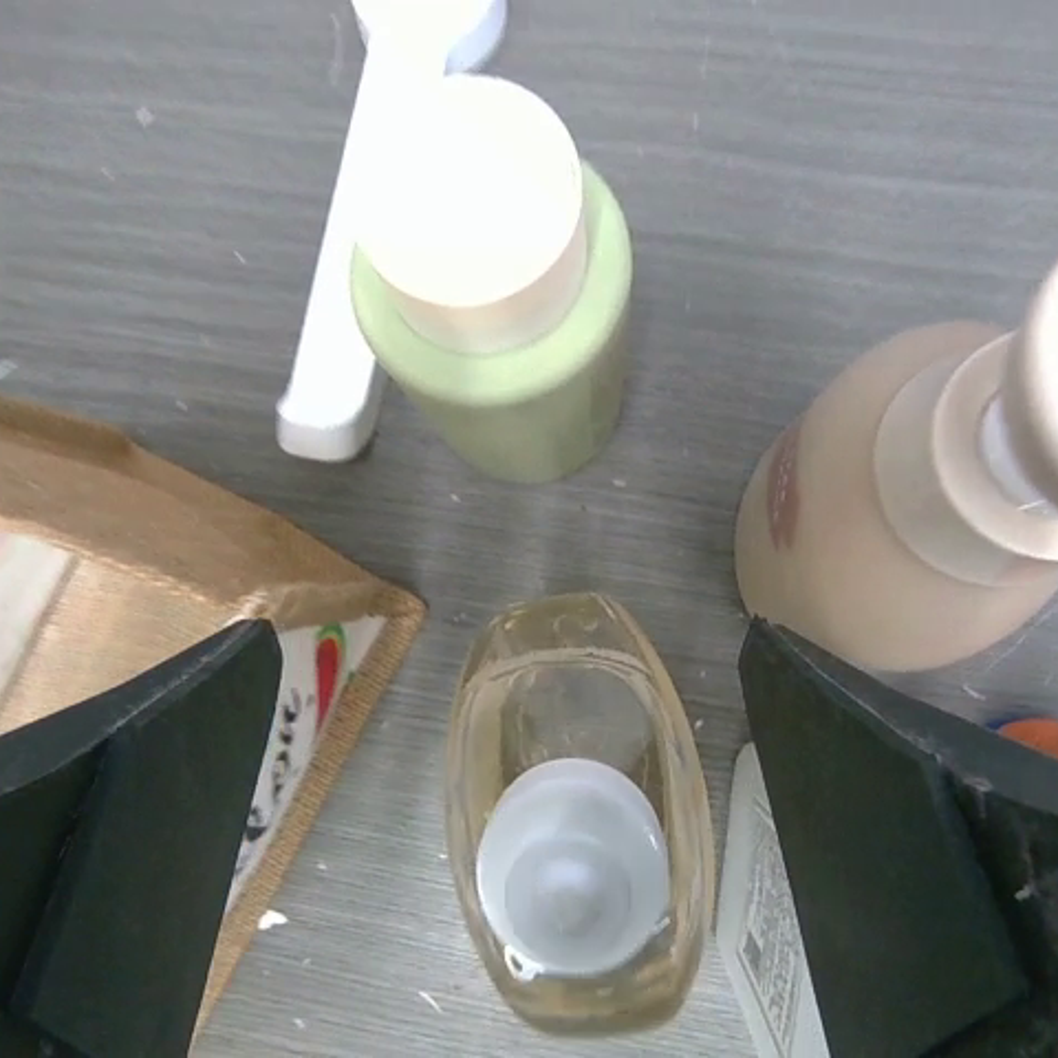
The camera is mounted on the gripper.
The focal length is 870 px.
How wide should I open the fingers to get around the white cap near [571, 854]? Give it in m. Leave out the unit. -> 0.030
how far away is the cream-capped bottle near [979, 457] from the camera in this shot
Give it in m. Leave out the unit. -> 0.139
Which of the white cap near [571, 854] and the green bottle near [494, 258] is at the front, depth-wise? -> white cap
